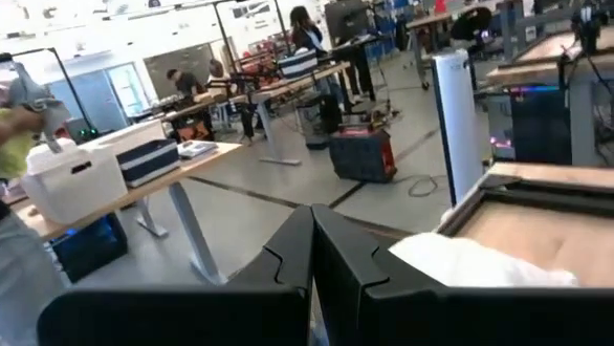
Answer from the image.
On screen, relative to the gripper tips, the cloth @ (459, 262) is lower.
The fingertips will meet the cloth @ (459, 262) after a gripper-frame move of 0.209 metres to the right, 0.205 metres down and 0.254 metres forward.
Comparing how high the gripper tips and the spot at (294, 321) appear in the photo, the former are higher.
